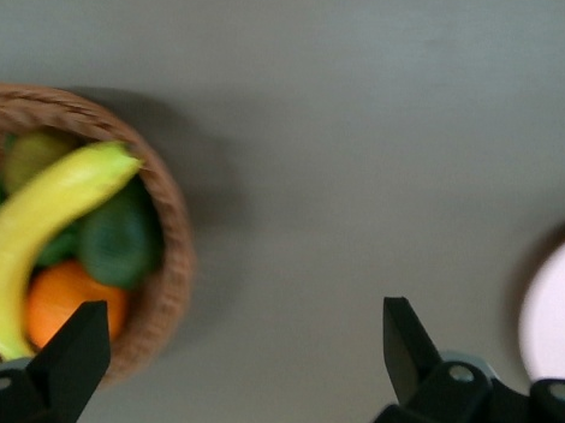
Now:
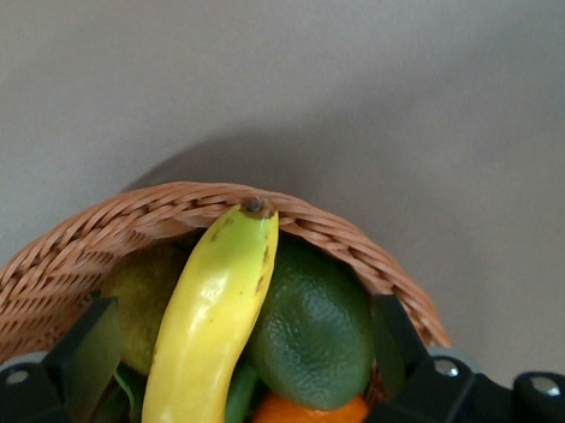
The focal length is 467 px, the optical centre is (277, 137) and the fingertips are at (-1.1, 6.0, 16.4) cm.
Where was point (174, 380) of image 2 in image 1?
[25, 206]
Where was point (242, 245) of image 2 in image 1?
[109, 162]
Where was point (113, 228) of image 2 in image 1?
[50, 107]
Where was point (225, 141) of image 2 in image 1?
[149, 101]
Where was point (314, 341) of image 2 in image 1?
[117, 240]
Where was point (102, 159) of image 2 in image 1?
[67, 59]
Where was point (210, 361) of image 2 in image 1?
[52, 209]
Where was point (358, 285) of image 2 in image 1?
[159, 228]
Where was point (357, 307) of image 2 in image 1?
[152, 239]
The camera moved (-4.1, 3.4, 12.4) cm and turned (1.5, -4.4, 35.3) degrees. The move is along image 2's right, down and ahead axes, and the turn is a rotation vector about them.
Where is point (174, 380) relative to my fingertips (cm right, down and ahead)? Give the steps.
Match in image 1: (25, 206)
Lens distortion: small
Corrected for the turn = (25, 206) rotated by (-1.5, 4.4, -35.3) degrees = (152, 335)
Disparity in y = 335 − 380 = -45 px
Pixels from centre = 335 − 137 = 198 px
Depth = (focal length × move down − pixels from centre × move ahead) ÷ disparity = (467 × 3.4 − 198 × 12.4) ÷ (-45) = (1587.8 − 2455.2) ÷ (-45) = -867.4 ÷ (-45) = 19.3 cm
Right of the camera = (x − centre x) × depth ÷ focal length = (174 − 277) × 19.3 ÷ 467 = -4.3 cm
Down from the camera = (y − centre y) × depth ÷ focal length = (380 − 137) × 19.3 ÷ 467 = 10.0 cm
From the fingertips = (right, down, depth) − fingertips = (-4.3, 10.0, 19.3) − (-1.1, 6.0, 16.4) = (-3.2, 4.0, 2.9) cm
Between the fingers? no
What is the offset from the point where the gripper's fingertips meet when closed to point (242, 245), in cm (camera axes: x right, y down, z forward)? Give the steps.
Match in image 1: (109, 162)
Lens distortion: small
Corrected for the turn = (109, 162) rotated by (-1.5, 4.4, -35.3) degrees = (193, 253)
Disparity in x = 193 − 242 = -49 px
Pixels from centre = 193 − 277 = -84 px
Depth = (focal length × move right − pixels from centre × move ahead) ÷ disparity = (467 × (-4.1) − (-84) × 12.4) ÷ (-49) = (-1914.7 − (-1041.6)) ÷ (-49) = -873.1 ÷ (-49) = 17.8 cm
Right of the camera = (x − centre x) × depth ÷ focal length = (242 − 277) × 17.8 ÷ 467 = -1.3 cm
Down from the camera = (y − centre y) × depth ÷ focal length = (245 − 137) × 17.8 ÷ 467 = 4.1 cm
From the fingertips = (right, down, depth) − fingertips = (-1.3, 4.1, 17.8) − (-1.1, 6.0, 16.4) = (-0.2, -1.9, 1.4) cm
Between the fingers? no
